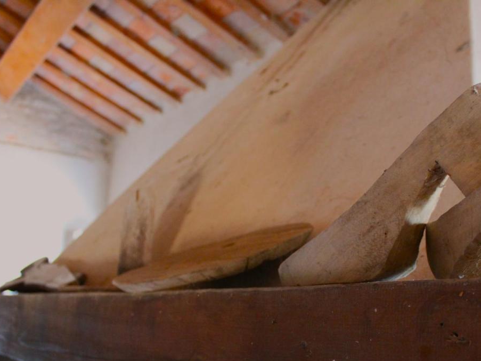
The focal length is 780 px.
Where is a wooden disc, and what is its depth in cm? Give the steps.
Location: (215, 259)
Endpoints: (114, 285), (310, 231)
Size in pixels = sqrt((310 - 114)**2 + (285 - 231)**2) = 203 px
True size ~ 31.8 cm
Distance from the camera = focal length * true size / size in pixels = 780 * 31.8 / 203 = 122.2 cm
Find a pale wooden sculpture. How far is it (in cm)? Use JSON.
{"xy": [414, 192], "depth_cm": 88.2}
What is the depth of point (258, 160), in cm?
147.2
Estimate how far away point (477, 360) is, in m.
0.75
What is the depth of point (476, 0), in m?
1.22
